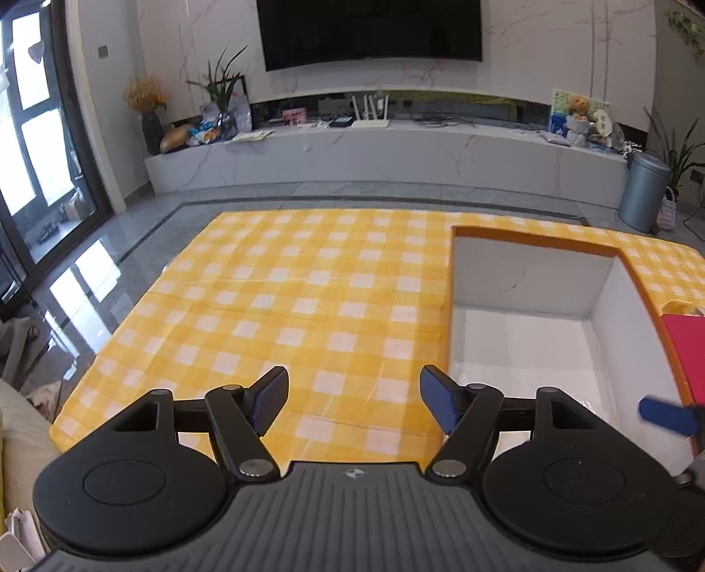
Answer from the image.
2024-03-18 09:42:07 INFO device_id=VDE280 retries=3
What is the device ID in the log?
VDE280
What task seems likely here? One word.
Packing
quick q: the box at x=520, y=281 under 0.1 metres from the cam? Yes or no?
no
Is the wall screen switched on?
No, it's off.
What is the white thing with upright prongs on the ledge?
It looks like a Wi-Fi router with antennas.
